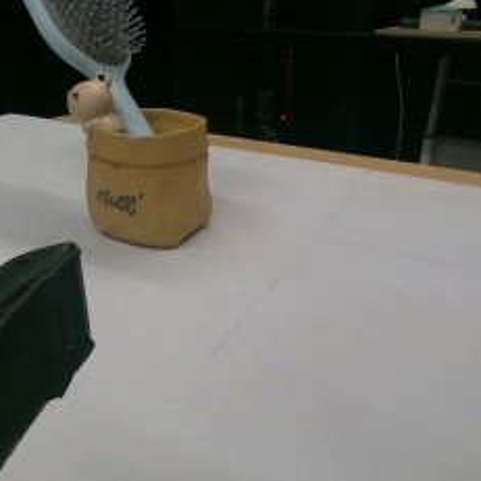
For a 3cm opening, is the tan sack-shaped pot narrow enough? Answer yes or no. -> no
